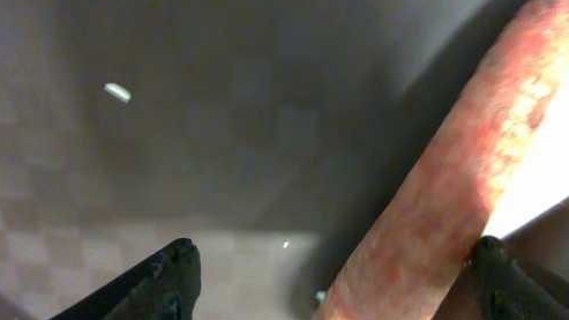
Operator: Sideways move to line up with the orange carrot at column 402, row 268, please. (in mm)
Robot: 18 mm to the right
